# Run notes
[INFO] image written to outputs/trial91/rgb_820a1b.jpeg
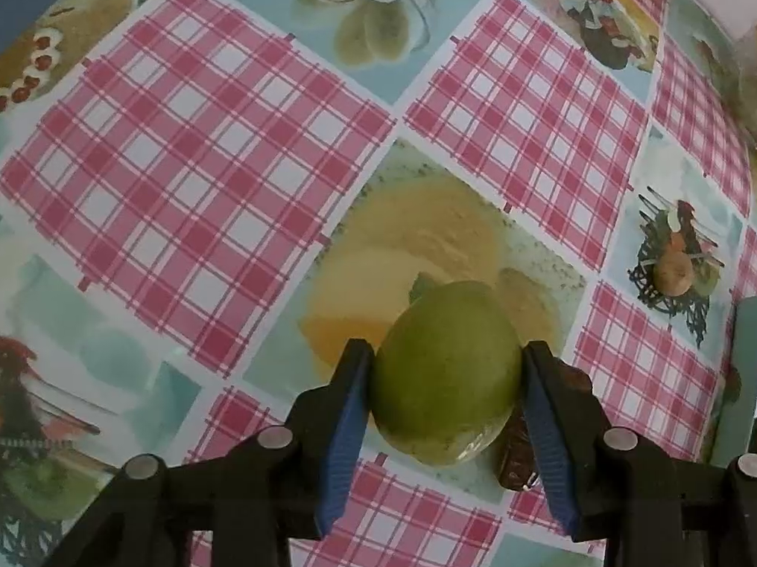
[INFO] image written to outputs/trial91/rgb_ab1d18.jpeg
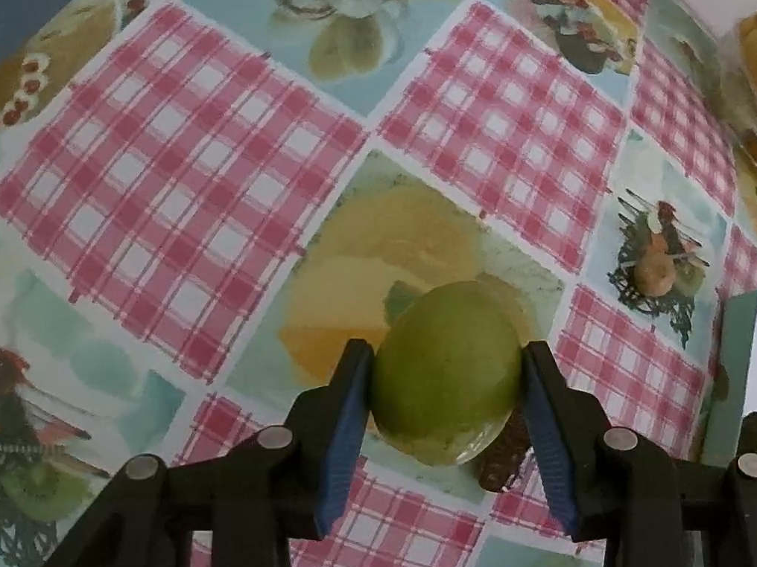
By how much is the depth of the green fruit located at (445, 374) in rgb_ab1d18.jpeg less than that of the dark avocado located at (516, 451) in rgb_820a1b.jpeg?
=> 55 mm.
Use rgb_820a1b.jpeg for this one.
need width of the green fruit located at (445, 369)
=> 38 mm.
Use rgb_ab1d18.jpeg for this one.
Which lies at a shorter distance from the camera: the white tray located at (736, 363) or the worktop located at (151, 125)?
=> The worktop.
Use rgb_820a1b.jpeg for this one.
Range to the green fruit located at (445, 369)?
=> 106 mm.
